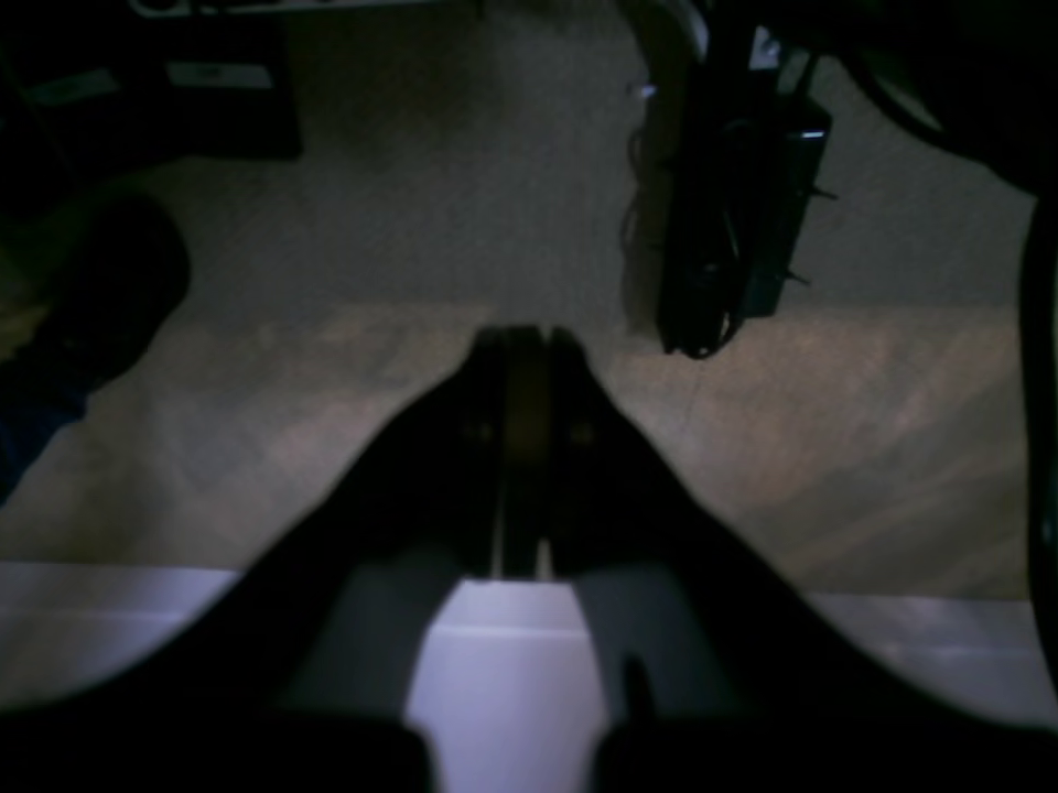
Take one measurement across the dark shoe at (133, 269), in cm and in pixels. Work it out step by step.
True size ≈ 17.1 cm
Opposite edges: (75, 365), (167, 214)
Size in the image = sqrt((167 - 75)^2 + (365 - 214)^2) = 177 px
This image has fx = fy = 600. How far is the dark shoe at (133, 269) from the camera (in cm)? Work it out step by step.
Distance = focal length * true size / size in the image = 600 * 17.1 / 177 = 58.0 cm
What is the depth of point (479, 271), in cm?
62.0
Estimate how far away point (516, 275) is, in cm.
62.2
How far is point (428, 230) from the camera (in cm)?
59.3
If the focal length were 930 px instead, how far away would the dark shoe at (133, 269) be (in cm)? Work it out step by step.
Distance = focal length * true size / size in the image = 930 * 17.1 / 177 = 89.8 cm
